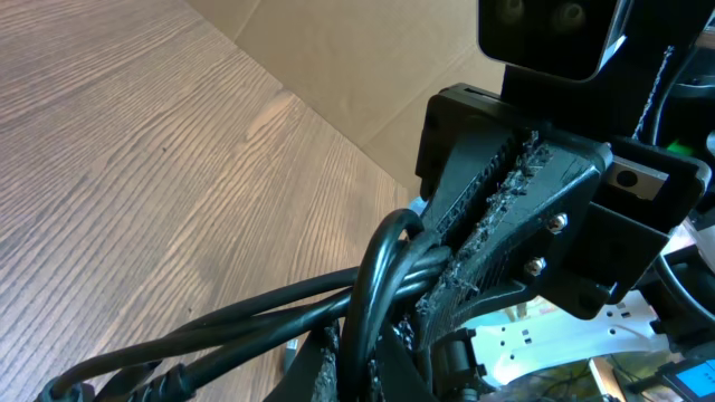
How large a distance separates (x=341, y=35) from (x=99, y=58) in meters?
0.438

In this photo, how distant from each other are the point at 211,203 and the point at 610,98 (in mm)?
496

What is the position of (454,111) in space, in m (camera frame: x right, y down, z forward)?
(0.039, -0.037, 0.150)

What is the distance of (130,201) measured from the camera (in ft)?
1.433

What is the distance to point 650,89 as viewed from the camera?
11.8cm

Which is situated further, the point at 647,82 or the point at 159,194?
the point at 159,194

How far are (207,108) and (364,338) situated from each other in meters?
0.632

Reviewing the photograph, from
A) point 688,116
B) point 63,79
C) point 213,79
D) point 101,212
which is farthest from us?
point 213,79

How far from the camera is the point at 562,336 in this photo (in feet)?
1.350

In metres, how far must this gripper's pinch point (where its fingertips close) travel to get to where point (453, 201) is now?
0.051

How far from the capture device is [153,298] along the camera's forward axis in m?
0.396

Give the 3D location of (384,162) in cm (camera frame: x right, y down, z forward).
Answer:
(6.7, -10.0, 93.5)

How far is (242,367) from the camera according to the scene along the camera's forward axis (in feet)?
1.387

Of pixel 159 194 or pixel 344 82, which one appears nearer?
pixel 159 194

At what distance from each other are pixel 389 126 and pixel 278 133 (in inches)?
10.95

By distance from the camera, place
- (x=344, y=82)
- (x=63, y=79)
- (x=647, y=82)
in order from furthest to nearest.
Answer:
(x=344, y=82) → (x=63, y=79) → (x=647, y=82)

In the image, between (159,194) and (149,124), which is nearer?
(159,194)

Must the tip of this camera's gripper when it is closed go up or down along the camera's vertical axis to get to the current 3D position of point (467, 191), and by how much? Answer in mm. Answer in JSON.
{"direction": "up", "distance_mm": 37}

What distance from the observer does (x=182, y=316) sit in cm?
40.7

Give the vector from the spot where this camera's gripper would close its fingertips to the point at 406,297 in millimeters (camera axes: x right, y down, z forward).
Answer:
(14, -8, 3)

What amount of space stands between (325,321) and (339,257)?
0.568m

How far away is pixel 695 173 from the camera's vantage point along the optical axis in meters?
0.114

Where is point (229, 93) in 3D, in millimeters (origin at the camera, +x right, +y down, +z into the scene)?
(-245, -205, 687)

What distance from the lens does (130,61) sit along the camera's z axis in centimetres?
55.8

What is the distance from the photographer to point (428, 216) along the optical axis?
0.377 feet

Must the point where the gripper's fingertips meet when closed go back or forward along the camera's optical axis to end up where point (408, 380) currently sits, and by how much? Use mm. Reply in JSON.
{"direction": "back", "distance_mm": 35}

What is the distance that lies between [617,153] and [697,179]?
0.024 meters
